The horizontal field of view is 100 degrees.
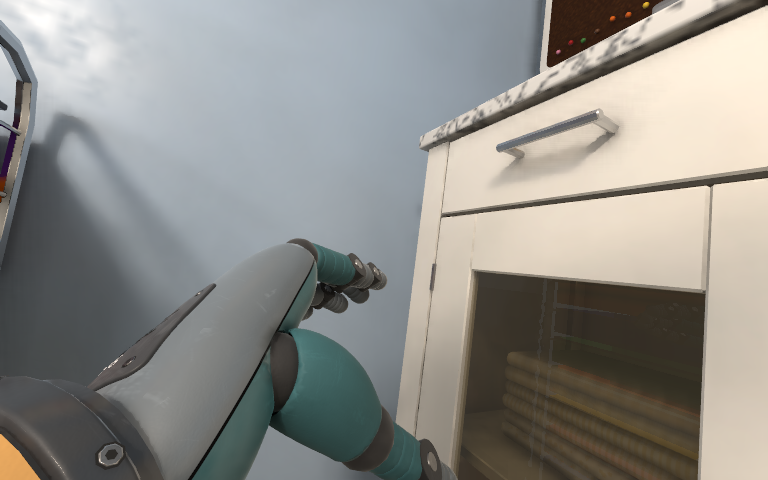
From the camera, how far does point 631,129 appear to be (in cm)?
27.2

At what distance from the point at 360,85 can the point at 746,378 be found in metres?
0.674

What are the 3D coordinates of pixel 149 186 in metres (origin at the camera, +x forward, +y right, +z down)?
(0.493, -0.360, -0.082)

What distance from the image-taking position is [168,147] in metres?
0.505

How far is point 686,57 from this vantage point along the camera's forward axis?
24.6cm

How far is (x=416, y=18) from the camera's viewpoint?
2.402 feet

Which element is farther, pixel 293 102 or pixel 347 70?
pixel 347 70

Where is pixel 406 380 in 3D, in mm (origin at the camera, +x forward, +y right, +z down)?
(497, 35, 217)

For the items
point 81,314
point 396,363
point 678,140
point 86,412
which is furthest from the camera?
point 396,363

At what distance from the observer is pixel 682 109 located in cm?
24.3

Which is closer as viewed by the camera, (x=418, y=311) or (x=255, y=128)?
(x=418, y=311)

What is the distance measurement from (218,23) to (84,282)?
45.7 cm

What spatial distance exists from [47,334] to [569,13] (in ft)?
4.090

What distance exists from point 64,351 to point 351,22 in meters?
0.737

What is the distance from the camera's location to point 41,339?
0.434 m

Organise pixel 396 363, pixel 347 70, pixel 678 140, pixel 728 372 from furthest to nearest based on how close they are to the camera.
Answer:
pixel 396 363 > pixel 347 70 > pixel 678 140 > pixel 728 372

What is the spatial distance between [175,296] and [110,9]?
43.7 centimetres

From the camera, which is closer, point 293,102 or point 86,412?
point 86,412

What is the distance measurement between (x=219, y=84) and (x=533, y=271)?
22.12 inches

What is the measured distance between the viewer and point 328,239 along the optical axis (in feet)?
2.054

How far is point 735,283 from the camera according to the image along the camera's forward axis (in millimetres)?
205

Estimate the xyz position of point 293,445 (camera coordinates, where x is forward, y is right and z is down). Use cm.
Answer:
(58.8, -16.6, 37.6)

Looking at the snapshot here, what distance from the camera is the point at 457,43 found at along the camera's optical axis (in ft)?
2.587
